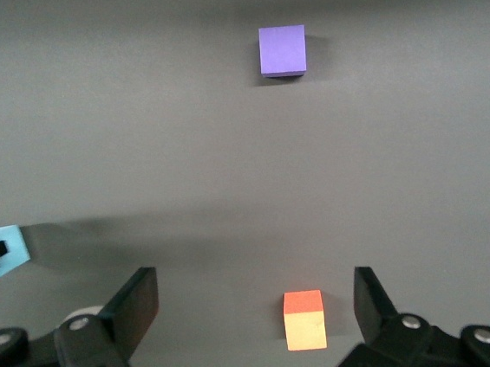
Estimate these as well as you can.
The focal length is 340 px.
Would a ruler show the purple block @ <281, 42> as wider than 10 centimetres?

nope

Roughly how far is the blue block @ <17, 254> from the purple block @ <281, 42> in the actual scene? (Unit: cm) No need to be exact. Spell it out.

fifty-four centimetres

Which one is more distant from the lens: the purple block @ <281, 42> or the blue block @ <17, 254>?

the blue block

